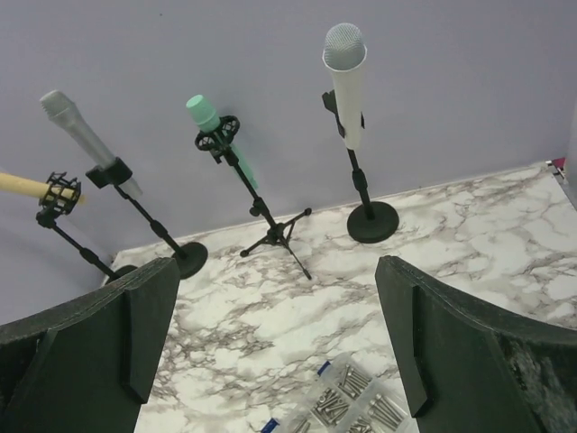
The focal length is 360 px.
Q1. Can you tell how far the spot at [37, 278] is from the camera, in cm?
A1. About 86.0 centimeters.

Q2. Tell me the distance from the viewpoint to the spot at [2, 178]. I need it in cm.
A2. About 66.1 centimeters.

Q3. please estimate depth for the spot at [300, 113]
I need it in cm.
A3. About 68.8 centimeters.

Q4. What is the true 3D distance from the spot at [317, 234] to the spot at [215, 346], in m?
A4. About 0.322 meters.

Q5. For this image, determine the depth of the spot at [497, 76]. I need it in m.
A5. About 0.601 meters.

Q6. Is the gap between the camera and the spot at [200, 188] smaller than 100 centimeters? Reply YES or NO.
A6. YES.

